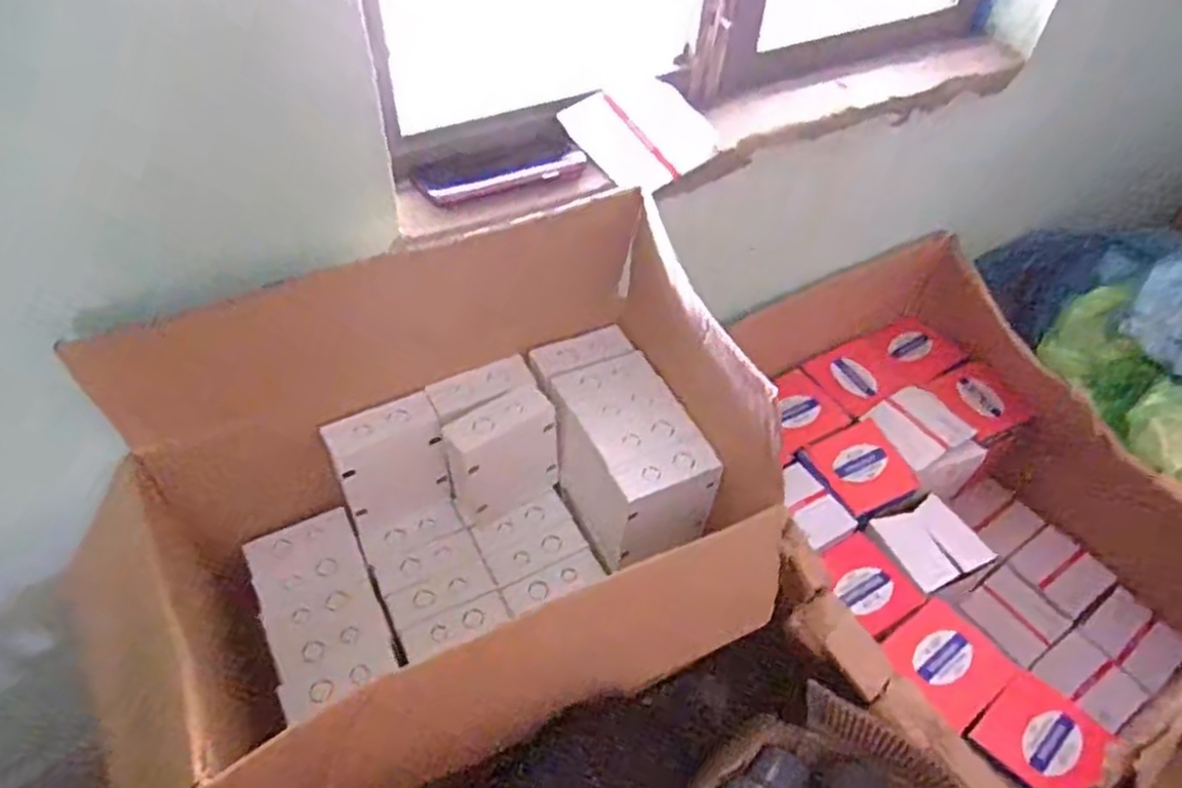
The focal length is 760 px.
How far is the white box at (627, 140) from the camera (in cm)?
75.4
